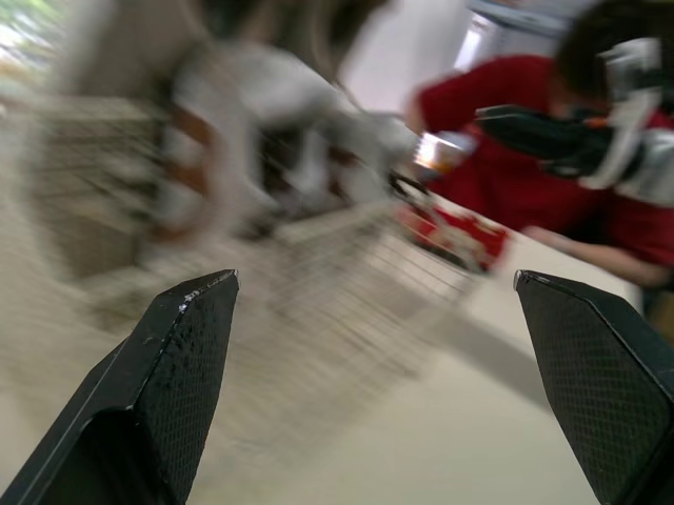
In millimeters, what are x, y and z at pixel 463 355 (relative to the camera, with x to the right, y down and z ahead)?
(114, 98, 384)

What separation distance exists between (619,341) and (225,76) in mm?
163

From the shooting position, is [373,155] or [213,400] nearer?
[213,400]

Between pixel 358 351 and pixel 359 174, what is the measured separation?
15.8 centimetres

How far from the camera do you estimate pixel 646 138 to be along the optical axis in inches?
12.82

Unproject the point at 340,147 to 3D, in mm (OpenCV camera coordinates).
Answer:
(0, -65, 266)

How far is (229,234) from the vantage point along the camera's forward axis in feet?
0.571

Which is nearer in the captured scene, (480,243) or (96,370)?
(96,370)

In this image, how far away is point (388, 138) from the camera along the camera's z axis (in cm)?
26.7

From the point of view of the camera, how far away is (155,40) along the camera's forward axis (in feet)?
0.582

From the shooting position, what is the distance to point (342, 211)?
263 millimetres

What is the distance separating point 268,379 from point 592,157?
0.998 feet

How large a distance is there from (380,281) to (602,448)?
38.3 cm

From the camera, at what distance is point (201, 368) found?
0.076 meters

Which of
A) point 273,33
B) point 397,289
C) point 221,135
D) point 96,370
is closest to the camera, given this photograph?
point 96,370

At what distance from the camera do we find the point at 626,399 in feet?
0.205

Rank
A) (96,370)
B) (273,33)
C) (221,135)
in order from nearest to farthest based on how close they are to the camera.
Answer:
(96,370) < (221,135) < (273,33)

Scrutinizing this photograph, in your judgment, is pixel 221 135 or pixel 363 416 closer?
pixel 221 135

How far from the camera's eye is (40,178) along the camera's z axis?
7.24 inches

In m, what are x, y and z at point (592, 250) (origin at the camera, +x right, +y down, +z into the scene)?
(0.524, 0.004, 0.859)

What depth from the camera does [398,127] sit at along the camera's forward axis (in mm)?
272

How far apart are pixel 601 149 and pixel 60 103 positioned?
361mm

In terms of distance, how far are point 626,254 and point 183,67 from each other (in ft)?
3.117
